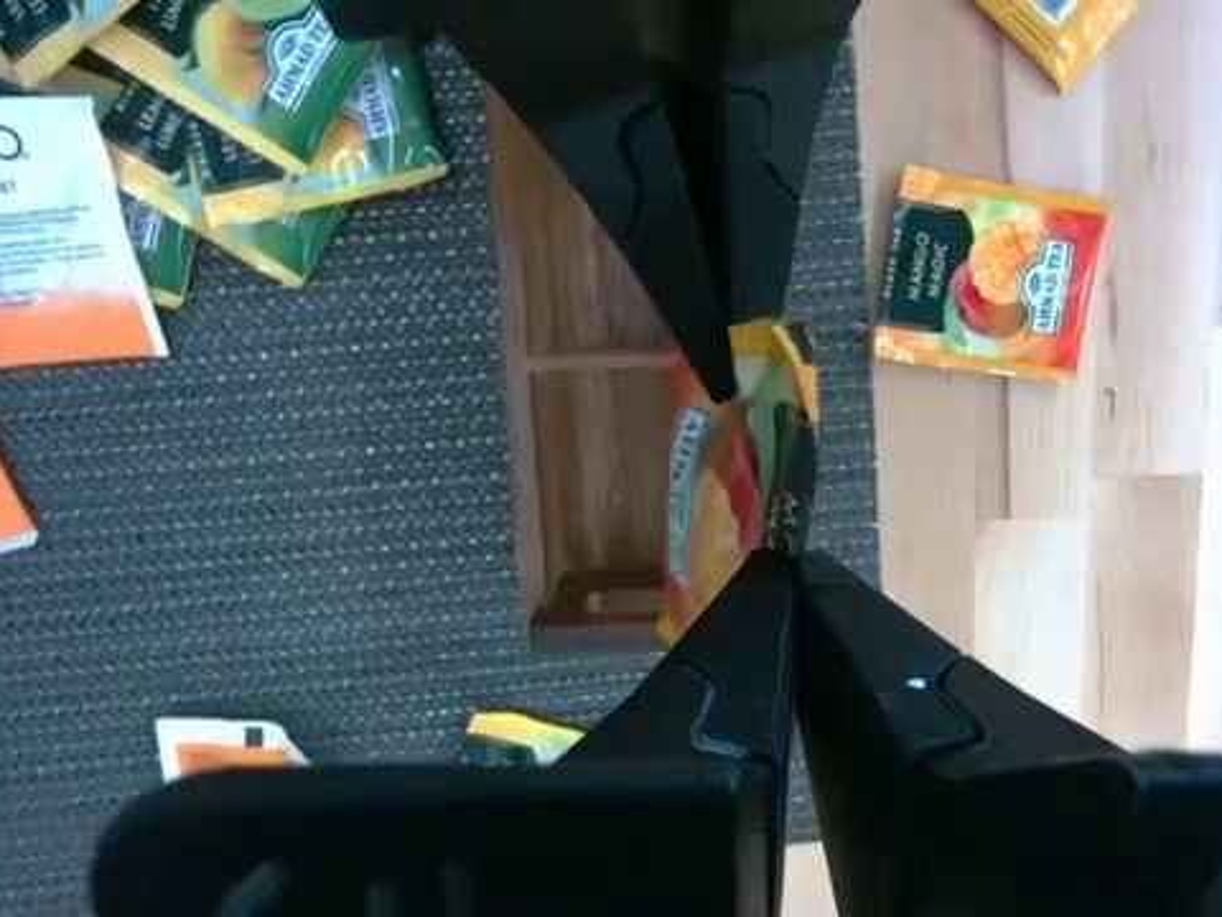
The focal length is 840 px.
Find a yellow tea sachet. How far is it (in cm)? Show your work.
Pixel: (999, 245)
Endpoints: (889, 260), (1087, 297)
Apparent span = sqrt((1087 - 889)^2 + (297 - 260)^2) = 201 px
Physical span ≈ 7.2 cm
Distance = focal length * physical span / apparent span = 840 * 7.2 / 201 = 30.1 cm
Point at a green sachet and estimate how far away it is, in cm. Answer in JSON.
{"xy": [248, 59], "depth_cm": 25.4}
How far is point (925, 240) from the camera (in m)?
0.29
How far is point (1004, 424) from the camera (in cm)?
30.3
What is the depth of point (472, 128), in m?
0.28
